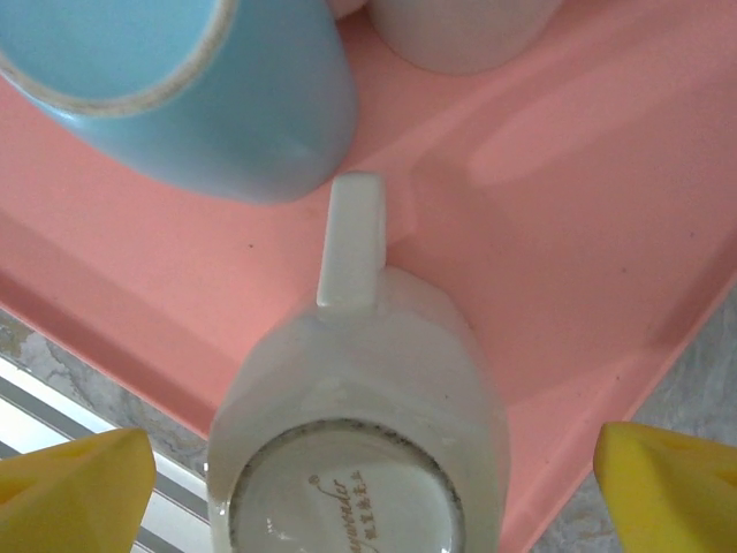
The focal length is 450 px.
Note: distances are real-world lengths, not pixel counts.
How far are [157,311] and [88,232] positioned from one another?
1.82 inches

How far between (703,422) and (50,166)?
304 mm

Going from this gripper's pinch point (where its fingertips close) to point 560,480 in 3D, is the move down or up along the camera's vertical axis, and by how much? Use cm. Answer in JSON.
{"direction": "down", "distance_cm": 5.2}

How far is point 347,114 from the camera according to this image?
16.0 cm

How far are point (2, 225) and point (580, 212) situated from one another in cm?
25.0

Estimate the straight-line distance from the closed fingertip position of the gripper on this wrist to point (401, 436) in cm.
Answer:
2.0

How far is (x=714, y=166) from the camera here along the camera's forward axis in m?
0.176

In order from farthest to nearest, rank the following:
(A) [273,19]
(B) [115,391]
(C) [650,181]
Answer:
(B) [115,391]
(C) [650,181]
(A) [273,19]

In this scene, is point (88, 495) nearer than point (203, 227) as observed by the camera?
Yes

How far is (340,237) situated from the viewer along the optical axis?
12.0 cm

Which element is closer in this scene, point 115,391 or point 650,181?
point 650,181

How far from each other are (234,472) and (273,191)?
0.106m

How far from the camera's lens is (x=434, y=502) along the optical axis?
7.7 centimetres

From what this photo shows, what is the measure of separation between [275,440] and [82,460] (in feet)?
0.107

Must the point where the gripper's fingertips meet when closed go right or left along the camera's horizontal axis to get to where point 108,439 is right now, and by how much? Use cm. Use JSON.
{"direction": "left", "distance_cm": 5.0}

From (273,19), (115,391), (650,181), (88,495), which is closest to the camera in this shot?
(88,495)

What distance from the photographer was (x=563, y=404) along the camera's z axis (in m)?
0.190

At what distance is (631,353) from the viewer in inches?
7.32

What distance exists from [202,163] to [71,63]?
0.033 m

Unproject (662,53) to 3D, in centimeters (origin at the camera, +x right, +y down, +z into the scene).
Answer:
(11.4, -8.7, 17.3)

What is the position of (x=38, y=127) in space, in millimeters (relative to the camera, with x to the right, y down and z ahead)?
(-144, -65, 193)

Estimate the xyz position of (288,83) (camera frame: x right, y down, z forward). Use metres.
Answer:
(-0.020, -0.047, 0.108)

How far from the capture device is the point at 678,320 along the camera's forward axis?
0.181 meters

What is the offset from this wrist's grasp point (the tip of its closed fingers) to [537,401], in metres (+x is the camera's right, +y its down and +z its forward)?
(0.070, 0.018, 0.098)

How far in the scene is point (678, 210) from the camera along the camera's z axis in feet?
0.587

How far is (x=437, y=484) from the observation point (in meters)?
0.077

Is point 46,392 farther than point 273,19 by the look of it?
Yes
